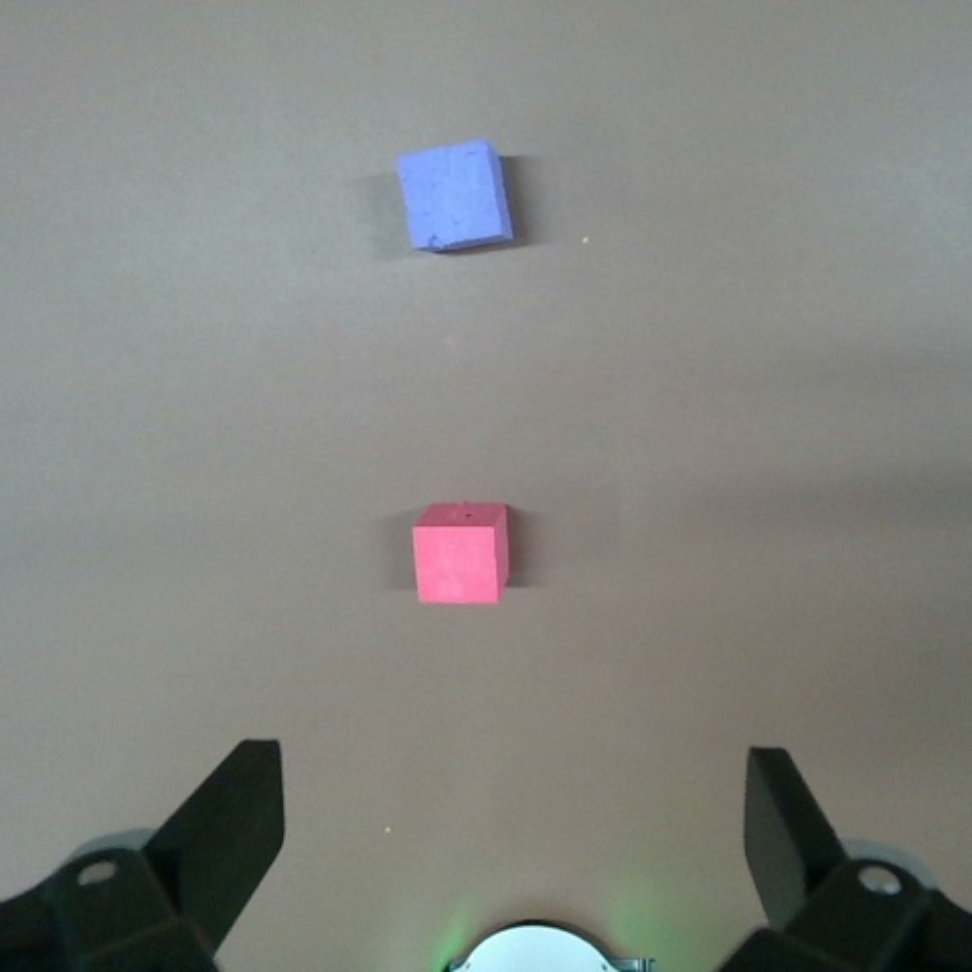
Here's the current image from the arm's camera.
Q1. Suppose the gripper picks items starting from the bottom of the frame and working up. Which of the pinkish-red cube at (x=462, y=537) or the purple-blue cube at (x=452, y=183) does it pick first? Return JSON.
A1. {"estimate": "the pinkish-red cube"}

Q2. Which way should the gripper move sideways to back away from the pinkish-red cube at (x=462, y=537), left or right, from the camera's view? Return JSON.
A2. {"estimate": "right"}

